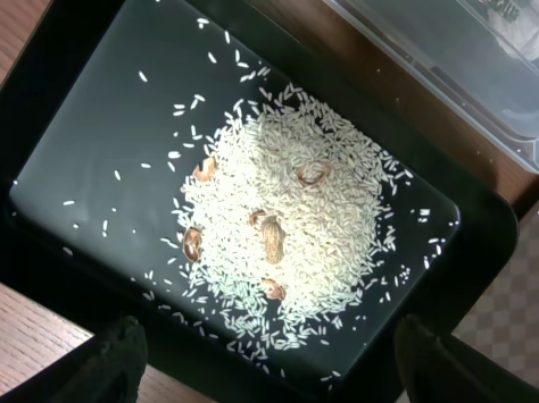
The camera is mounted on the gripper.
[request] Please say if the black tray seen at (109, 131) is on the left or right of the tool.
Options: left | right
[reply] left
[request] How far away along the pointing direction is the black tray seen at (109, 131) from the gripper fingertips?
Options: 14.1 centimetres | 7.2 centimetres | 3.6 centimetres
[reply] 14.1 centimetres
